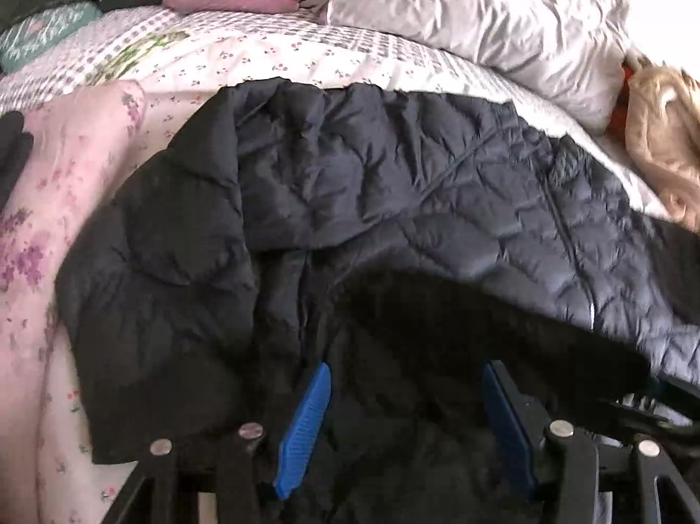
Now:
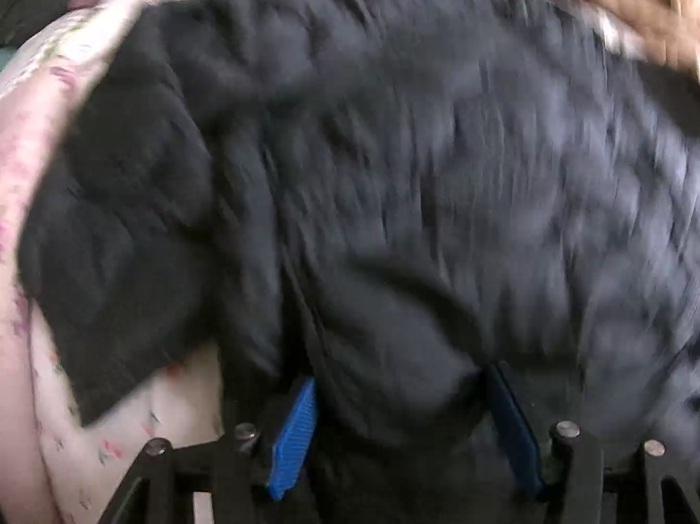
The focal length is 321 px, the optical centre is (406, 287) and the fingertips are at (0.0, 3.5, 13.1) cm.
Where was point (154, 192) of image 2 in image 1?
[200, 307]
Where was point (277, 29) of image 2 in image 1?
[335, 166]
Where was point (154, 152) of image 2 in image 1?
[206, 256]
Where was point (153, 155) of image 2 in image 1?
[204, 259]
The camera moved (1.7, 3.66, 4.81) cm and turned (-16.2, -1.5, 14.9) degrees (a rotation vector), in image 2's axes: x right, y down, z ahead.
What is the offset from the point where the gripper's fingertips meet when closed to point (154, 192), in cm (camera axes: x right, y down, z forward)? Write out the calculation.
Same point in image 1: (200, 307)
Lens distortion: too large to triangulate
Estimated depth ≈ 11.3 cm
Right of the camera ≈ -12.0 cm
Down from the camera ≈ -4.5 cm
From the fingertips = (right, down, depth) - fingertips = (-12.0, -4.5, 11.3) - (0.0, 3.5, 13.1) = (-12.0, -8.0, -1.8) cm
Between the fingers? no
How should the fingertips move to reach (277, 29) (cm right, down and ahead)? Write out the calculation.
Same point in image 1: (335, 166)
Lens distortion: too large to triangulate
Estimated depth ≈ 15.3 cm
Right of the camera ≈ -8.9 cm
Down from the camera ≈ -17.8 cm
From the fingertips = (right, down, depth) - fingertips = (-8.9, -17.8, 15.3) - (0.0, 3.5, 13.1) = (-8.9, -21.3, 2.2) cm
Between the fingers? no
